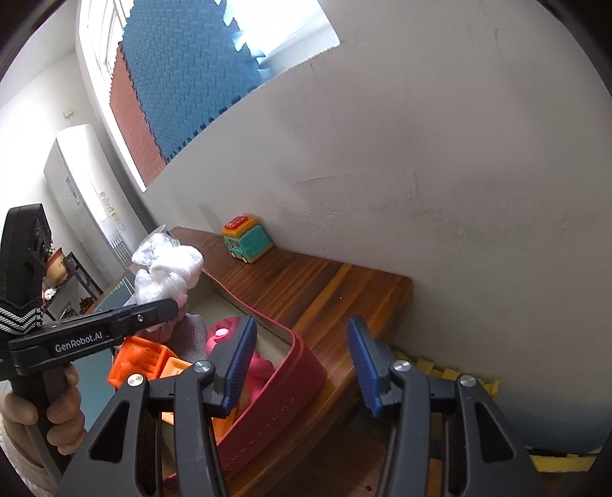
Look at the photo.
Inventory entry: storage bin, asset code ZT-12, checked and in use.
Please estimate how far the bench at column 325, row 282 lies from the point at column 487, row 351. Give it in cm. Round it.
Around 22 centimetres
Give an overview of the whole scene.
The tilted view shows a room with a pale wall, a window partly covered by blue and reddish-brown mats, and a tall white appliance in the background. A wooden surface holds a colorful toy-like object and a red-sided bin containing orange and pink items and a plastic bag. Black gripper parts with blue tips fill the foreground, and a gloved hand is visible at the left.
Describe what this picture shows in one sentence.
A hand-held gripper is positioned near a red-sided bin of colorful items on a wooden surface beside a plain light wall.
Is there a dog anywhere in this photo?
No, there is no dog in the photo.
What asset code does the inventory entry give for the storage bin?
The asset code is ZT-12.
